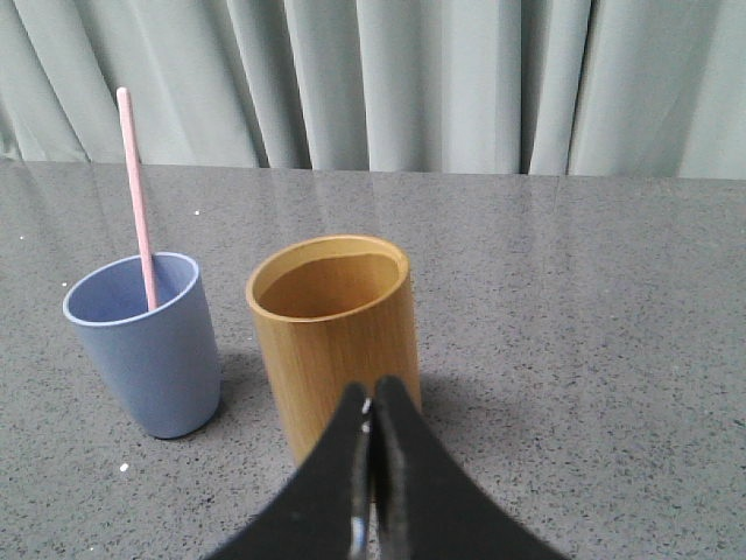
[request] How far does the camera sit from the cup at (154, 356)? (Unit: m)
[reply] Its depth is about 0.331 m.
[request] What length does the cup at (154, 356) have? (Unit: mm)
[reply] It measures roughly 119 mm.
